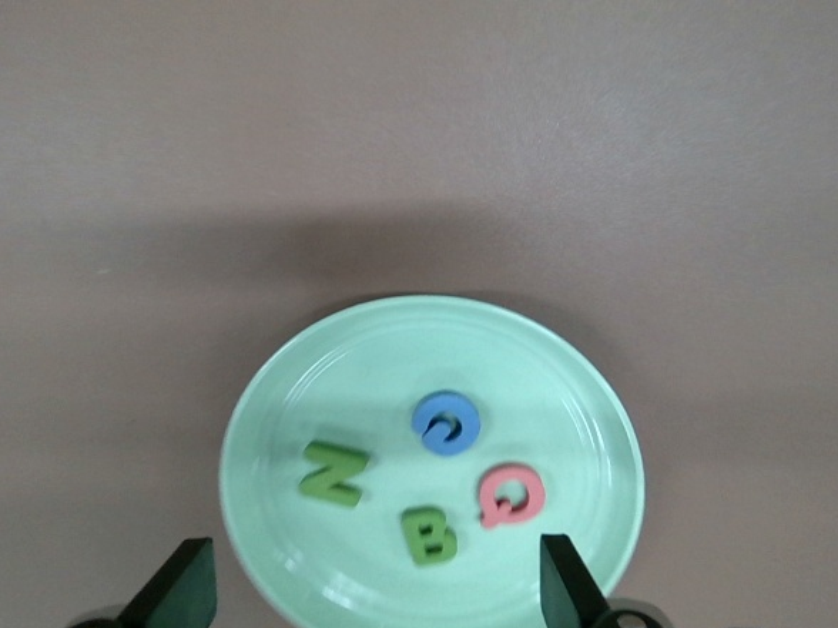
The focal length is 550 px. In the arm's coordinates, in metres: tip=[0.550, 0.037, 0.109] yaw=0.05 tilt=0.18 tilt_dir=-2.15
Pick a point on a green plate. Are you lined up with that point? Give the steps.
Green plate: pixel (582, 427)
Spot straight below the gripper: (411, 412)
Error right in the picture ≈ 0.081 m
Error up in the picture ≈ -0.008 m
Picture right, in the arm's axes = (cos(yaw), sin(yaw)) = (cos(0.05), sin(0.05)) = (0.999, 0.050)
Picture up, in the arm's axes = (-sin(yaw), cos(yaw)) = (-0.050, 0.999)
Move = error right × picture right + error up × picture up = 0.081 × (0.999, 0.050) + (-0.008) × (-0.050, 0.999) = (0.081, -0.004) m
New position = tip + move = (0.550, 0.037) + (0.081, -0.004) = (0.631, 0.033) m
Distance to move = √(0.081² + (-0.004)²) = 0.081 m
Lined up (within 0.02 m)? 0.081 ≥ 0.02, so no
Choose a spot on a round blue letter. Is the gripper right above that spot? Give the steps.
Round blue letter: pixel (445, 422)
Spot straight below the gripper: (411, 412)
Error right in the picture ≈ 0.016 m
Error up in the picture ≈ -0.006 m
Picture right, in the arm's axes = (cos(yaw), sin(yaw)) = (cos(0.05), sin(0.05)) = (0.999, 0.050)
Picture up, in the arm's axes = (-sin(yaw), cos(yaw)) = (-0.050, 0.999)
Move = error right × picture right + error up × picture up = 0.016 × (0.999, 0.050) + (-0.006) × (-0.050, 0.999) = (0.016, -0.005) m
New position = tip + move = (0.550, 0.037) + (0.016, -0.005) = (0.566, 0.032) m
Distance to move = √(0.016² + (-0.005)²) = 0.017 m
Lined up (within 0.02 m)? 0.017 < 0.02, so yes
